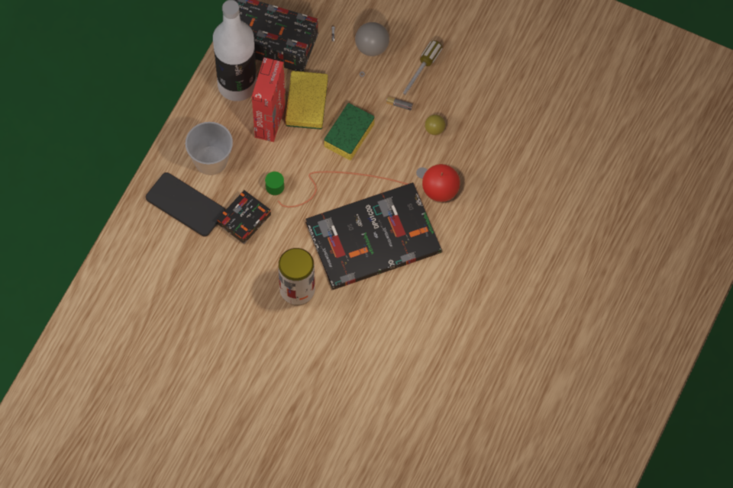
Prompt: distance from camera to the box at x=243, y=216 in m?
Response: 4.79 meters.

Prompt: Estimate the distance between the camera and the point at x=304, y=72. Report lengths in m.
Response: 4.91 meters.

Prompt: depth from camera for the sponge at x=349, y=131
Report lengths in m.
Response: 4.85 meters.

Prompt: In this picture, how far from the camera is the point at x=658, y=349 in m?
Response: 4.71 meters.

